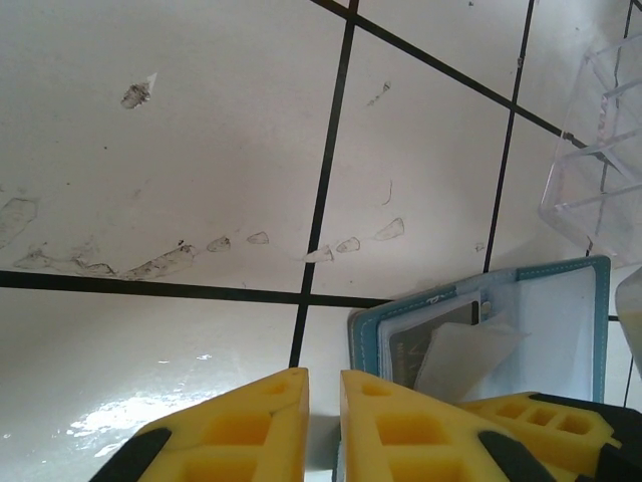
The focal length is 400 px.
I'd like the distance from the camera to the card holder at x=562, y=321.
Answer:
9 inches
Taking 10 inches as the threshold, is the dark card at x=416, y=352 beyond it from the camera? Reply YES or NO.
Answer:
NO
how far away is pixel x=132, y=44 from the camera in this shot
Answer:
4 inches
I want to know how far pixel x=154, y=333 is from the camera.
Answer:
4 inches
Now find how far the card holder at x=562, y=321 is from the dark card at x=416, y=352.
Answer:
4 inches
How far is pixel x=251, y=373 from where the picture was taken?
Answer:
5 inches
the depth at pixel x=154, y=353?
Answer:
4 inches
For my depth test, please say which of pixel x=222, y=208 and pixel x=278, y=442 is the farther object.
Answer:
pixel x=222, y=208
